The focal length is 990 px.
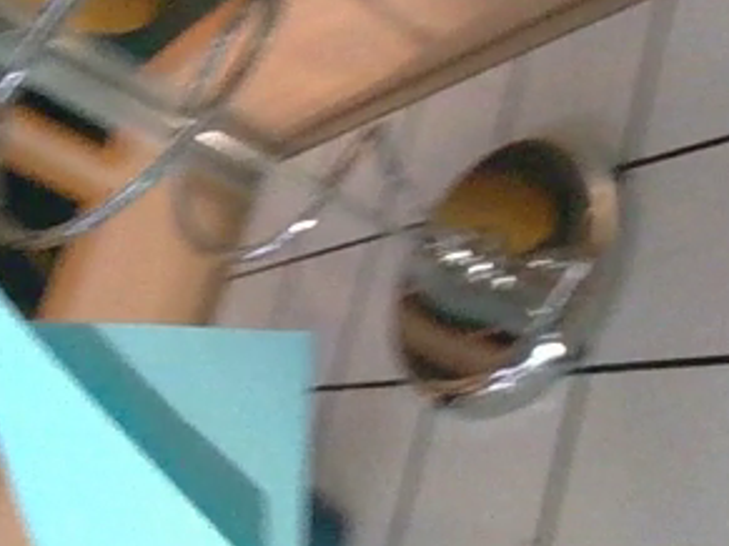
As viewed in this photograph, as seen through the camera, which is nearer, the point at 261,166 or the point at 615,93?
the point at 615,93

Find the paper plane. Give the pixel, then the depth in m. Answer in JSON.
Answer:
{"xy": [139, 502], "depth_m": 0.215}

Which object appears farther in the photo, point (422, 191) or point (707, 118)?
point (422, 191)

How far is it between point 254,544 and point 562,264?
260 millimetres

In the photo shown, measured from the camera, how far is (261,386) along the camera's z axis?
0.23 m

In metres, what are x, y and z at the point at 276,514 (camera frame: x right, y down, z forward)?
(-0.019, 0.053, 0.214)

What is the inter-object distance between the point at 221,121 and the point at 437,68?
0.810 ft

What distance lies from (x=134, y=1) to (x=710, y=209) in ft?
1.54

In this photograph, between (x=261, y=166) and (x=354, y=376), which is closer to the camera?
(x=354, y=376)

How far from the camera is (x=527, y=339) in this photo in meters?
0.43

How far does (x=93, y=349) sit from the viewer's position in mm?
230

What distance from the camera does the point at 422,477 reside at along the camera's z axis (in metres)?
0.48

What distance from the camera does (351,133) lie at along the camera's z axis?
714mm

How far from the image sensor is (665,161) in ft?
1.44

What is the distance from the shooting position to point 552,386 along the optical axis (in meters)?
0.43

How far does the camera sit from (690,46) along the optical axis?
1.505 feet

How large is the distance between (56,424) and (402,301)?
0.32 m

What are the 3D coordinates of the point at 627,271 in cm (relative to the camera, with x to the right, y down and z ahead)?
(11.4, 0.0, 42.8)
